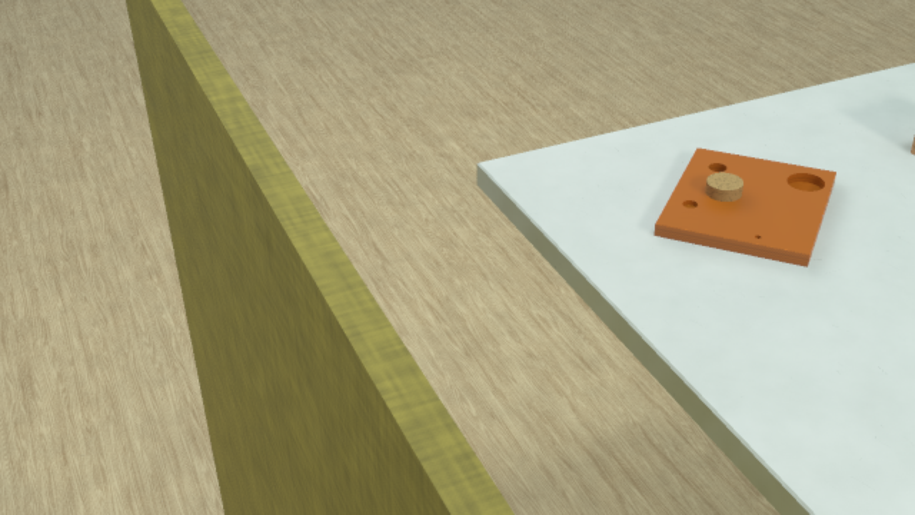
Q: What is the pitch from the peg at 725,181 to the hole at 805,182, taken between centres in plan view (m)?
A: 0.088 meters
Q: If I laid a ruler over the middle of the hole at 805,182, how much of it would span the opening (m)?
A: 0.037 meters
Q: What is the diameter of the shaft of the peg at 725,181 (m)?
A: 0.036 meters
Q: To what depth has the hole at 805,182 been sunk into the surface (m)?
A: 0.010 meters
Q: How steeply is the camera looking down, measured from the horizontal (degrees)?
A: 33 degrees
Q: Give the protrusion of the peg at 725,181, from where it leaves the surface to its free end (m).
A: 0.013 meters
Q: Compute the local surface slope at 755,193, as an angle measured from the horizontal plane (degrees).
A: 0 degrees
